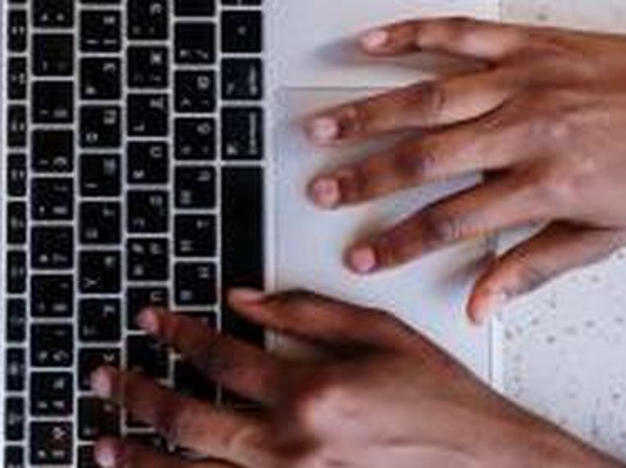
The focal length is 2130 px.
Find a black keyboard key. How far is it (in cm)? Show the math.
Location: (241, 244)
Edge pixels: (241, 169), (243, 340)
Span in pixels = sqrt((243 - 241)^2 + (340 - 169)^2) = 171 px
Actual span: about 6.8 cm
Depth = focal length * actual span / span in pixels = 2130 * 6.8 / 171 = 84.7 cm
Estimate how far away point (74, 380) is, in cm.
84.6
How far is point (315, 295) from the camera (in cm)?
84.7
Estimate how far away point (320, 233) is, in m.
0.849
